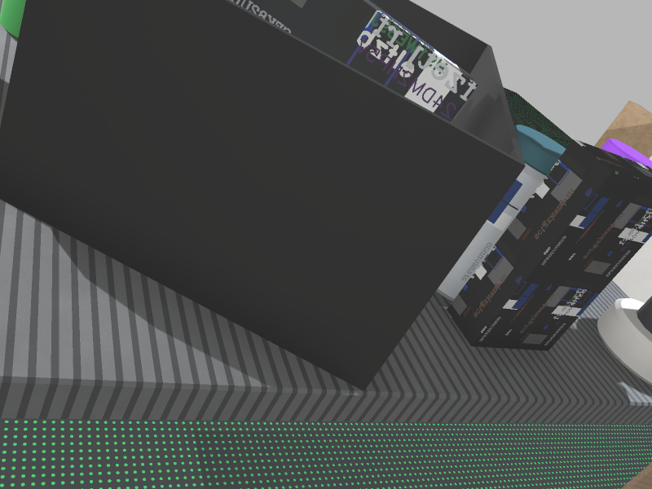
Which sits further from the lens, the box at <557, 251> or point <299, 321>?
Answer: The box at <557, 251>
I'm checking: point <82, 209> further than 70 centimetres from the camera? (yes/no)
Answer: No
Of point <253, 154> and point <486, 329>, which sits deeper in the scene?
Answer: Point <486, 329>
